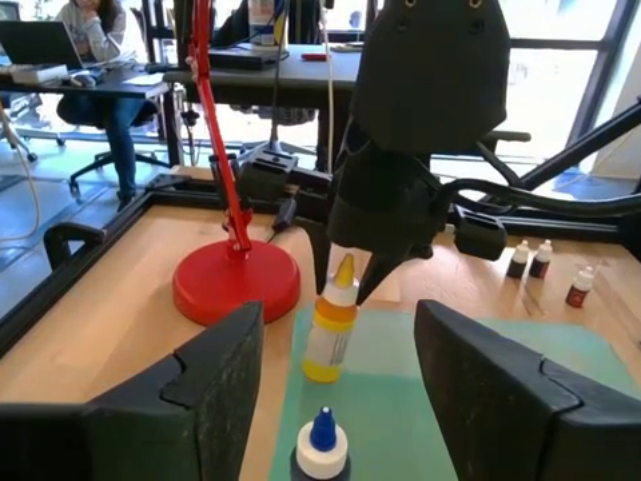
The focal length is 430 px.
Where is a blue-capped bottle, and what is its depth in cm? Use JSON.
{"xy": [318, 456], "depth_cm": 22.7}
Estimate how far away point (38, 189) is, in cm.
279.3
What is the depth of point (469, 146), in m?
0.192
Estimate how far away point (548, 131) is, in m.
3.125
